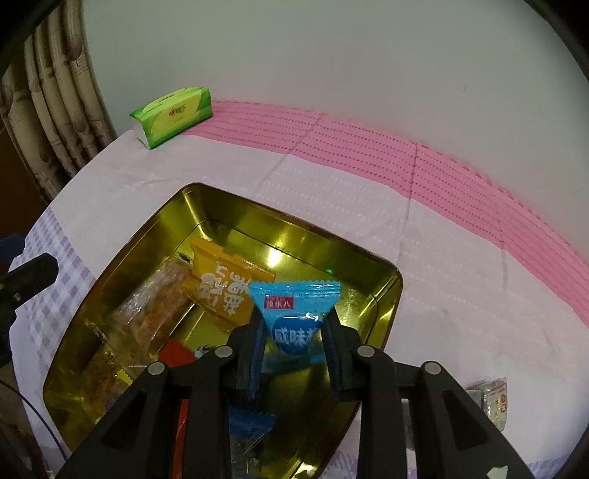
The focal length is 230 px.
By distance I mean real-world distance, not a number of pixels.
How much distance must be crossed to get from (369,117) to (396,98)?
0.189 ft

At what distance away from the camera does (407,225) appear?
0.666 ft

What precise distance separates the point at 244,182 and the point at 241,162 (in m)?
0.041

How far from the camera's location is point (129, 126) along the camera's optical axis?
595mm

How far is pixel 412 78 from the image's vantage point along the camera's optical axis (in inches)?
8.27

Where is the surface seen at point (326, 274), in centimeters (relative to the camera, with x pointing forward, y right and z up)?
(17.4, 2.6, -1.6)

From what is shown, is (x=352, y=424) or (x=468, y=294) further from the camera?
(x=468, y=294)

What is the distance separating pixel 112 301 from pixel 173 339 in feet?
0.192

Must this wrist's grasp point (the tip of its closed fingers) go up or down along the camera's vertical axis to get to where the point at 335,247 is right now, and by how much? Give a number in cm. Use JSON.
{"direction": "up", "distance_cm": 4.0}

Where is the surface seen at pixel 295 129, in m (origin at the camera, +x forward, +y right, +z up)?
(0.297, 0.003, 0.181)

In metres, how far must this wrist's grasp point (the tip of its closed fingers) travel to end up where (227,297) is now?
0.042

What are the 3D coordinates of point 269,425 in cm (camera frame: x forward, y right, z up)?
(9.7, -1.3, -9.3)

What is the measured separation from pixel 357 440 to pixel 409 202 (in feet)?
0.750

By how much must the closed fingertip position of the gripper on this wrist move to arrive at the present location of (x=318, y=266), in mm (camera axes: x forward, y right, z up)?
(45, 18, 26)

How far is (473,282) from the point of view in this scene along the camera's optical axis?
16.7cm

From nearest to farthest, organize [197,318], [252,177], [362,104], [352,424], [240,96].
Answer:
1. [352,424]
2. [197,318]
3. [252,177]
4. [362,104]
5. [240,96]

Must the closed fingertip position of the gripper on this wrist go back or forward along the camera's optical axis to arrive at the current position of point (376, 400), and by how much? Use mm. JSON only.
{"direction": "back", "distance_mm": 76}

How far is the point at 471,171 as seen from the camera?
257 millimetres

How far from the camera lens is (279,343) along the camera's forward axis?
0.099 meters

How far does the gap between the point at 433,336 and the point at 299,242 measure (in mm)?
129

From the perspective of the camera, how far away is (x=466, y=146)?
23.6 cm

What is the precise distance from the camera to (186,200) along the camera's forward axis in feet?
0.557

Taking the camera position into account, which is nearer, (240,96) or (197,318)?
(197,318)

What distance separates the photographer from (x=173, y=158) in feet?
0.888

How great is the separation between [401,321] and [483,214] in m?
0.200

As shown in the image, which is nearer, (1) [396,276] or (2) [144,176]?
(1) [396,276]

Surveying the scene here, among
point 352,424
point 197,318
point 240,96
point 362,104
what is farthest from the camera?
point 240,96
